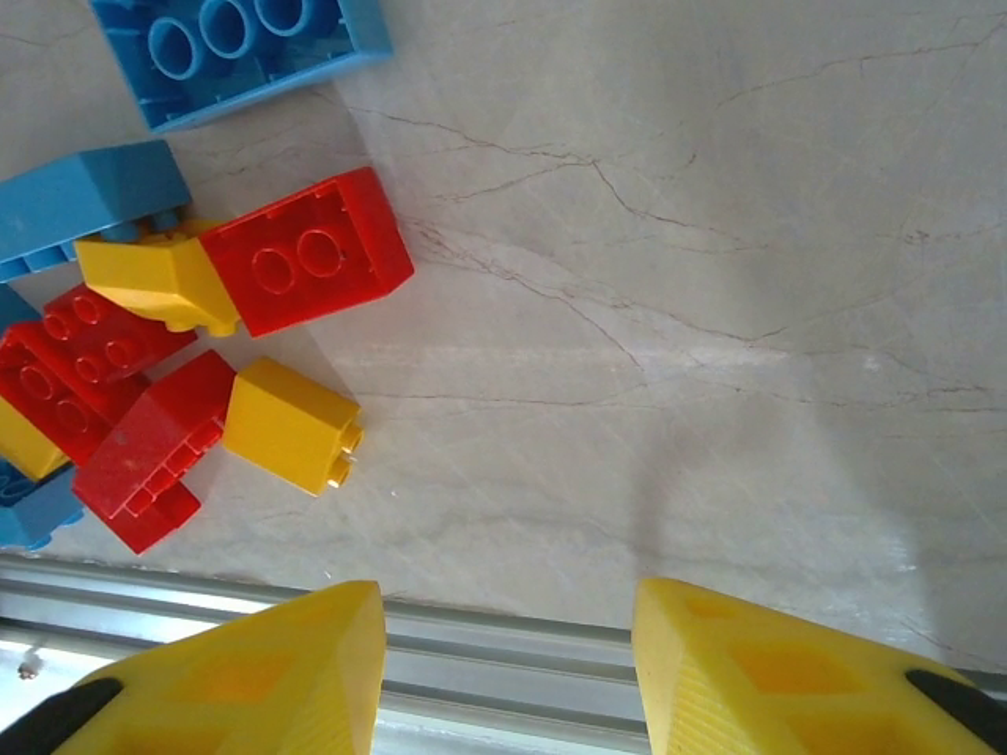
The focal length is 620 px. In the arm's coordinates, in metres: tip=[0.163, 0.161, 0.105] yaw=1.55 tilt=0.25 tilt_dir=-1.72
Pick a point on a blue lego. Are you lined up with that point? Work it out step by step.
Blue lego: pixel (197, 58)
Spot straight below the gripper: (587, 364)
Offset right in the image: about -0.092 m
Offset up in the image: about 0.081 m
Image right, in the arm's axes = (cos(yaw), sin(yaw)) = (cos(1.55), sin(1.55)) = (0.021, 1.000)
Image up, in the arm's axes = (-sin(yaw), cos(yaw)) = (-1.000, 0.021)
Move = offset right * image right + offset up * image up = -0.092 * (0.021, 1.000) + 0.081 * (-1.000, 0.021) = (-0.083, -0.090) m
Target = tip + move = (0.163, 0.161) + (-0.083, -0.090) = (0.080, 0.071) m
Length of the move = sqrt((-0.083)^2 + (-0.090)^2) = 0.122 m
Lined up (within 0.02 m)? 0.122 >= 0.02, so no
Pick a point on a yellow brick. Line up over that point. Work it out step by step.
Yellow brick: pixel (291, 425)
Spot straight below the gripper: (587, 364)
Offset right in the image: about -0.092 m
Offset up in the image: about -0.024 m
Image right, in the arm's axes = (cos(yaw), sin(yaw)) = (cos(1.55), sin(1.55)) = (0.021, 1.000)
Image up, in the arm's axes = (-sin(yaw), cos(yaw)) = (-1.000, 0.021)
Move = offset right * image right + offset up * image up = -0.092 * (0.021, 1.000) + (-0.024) * (-1.000, 0.021) = (0.022, -0.093) m
Target = tip + move = (0.163, 0.161) + (0.022, -0.093) = (0.185, 0.068) m
Length of the move = sqrt(0.022^2 + (-0.093)^2) = 0.096 m
Lined up already (within 0.02 m)? 0.096 >= 0.02, so no
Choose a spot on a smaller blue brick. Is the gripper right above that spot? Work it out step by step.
Smaller blue brick: pixel (33, 510)
Spot straight below the gripper: (587, 364)
Offset right in the image: about -0.212 m
Offset up in the image: about -0.073 m
Image right, in the arm's axes = (cos(yaw), sin(yaw)) = (cos(1.55), sin(1.55)) = (0.021, 1.000)
Image up, in the arm's axes = (-sin(yaw), cos(yaw)) = (-1.000, 0.021)
Move = offset right * image right + offset up * image up = -0.212 * (0.021, 1.000) + (-0.073) * (-1.000, 0.021) = (0.069, -0.214) m
Target = tip + move = (0.163, 0.161) + (0.069, -0.214) = (0.232, -0.053) m
Length of the move = sqrt(0.069^2 + (-0.214)^2) = 0.225 m
Lined up (within 0.02 m)? 0.225 >= 0.02, so no
